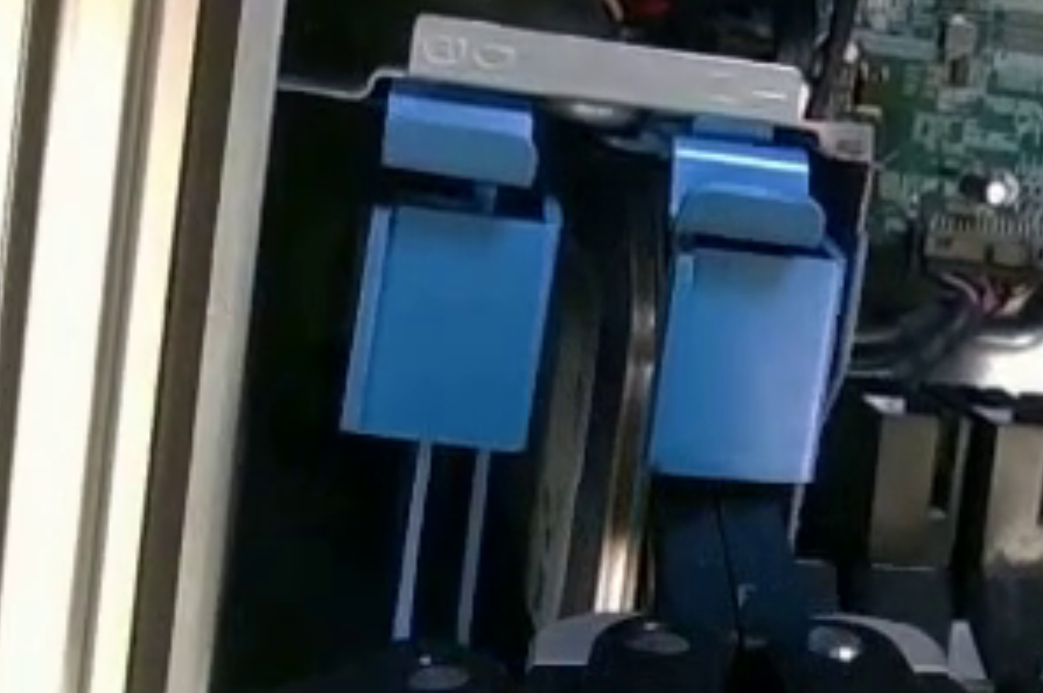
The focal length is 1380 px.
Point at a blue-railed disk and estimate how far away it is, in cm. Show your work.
Location: (750, 323)
Opposite edges: (739, 482), (763, 137)
Size in pixels = √((763 - 739)² + (482 - 137)²) = 346 px
Physical size ≈ 4.0 cm
Depth = focal length · physical size / size in pixels = 1380 · 4.0 / 346 = 16.0 cm
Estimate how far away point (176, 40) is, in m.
0.304
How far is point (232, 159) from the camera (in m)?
0.136
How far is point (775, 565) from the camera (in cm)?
13.4
